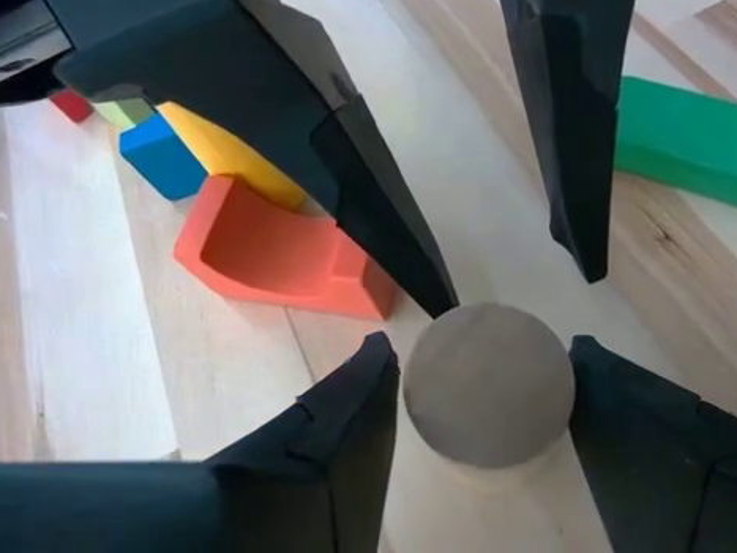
With a gradient filter shading the upper part of the frame, which of the orange-red arch block near (276, 258) or the green bar receives heavier shading? The green bar.
To drag a selection box from the center of the green bar to the center of the orange-red arch block near (276, 258) in top-origin pixel coordinates, would the y displacement be positive or negative? Positive.
In a sideways sweep starting at the far left edge of the camera view, does the gripper line up with the green bar before or after its current spot? After.
Moving leftward in the image from the orange-red arch block near (276, 258), is the gripper heading away from or toward the green bar? Away from.
After a horizontal flip of the picture, which one should I tell a viewer is the leftmost, the blue block near (163, 155) or the orange-red arch block near (276, 258)? The orange-red arch block.
The blue block near (163, 155) would vanish from the frame earliest under a pan in which direction, left or right? Right.
